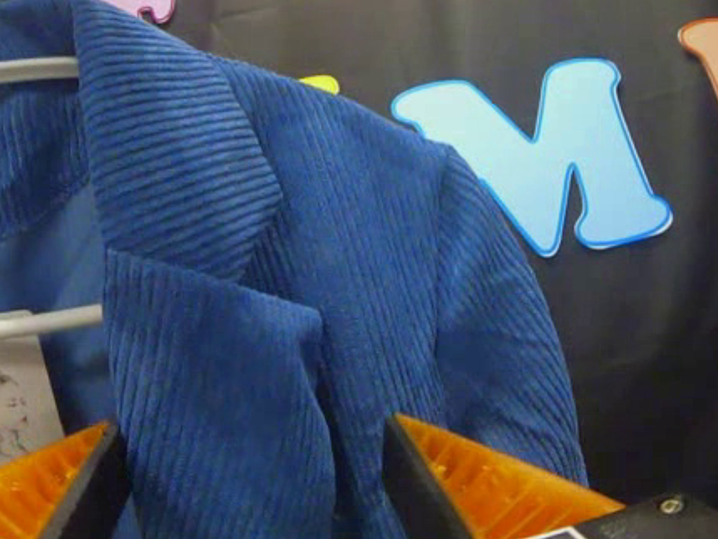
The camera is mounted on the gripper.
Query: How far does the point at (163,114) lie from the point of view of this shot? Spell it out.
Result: thirteen centimetres
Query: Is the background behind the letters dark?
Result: Yes, the background behind the letters is dark.
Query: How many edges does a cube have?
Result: Twelve
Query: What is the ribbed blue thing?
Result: It is a corduroy jacket.
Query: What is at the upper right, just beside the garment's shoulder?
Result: A light blue letter cutout
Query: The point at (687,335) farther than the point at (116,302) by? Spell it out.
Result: fifty-six centimetres
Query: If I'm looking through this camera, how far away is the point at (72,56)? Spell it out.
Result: fourteen centimetres
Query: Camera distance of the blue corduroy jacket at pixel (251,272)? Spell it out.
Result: sixteen centimetres
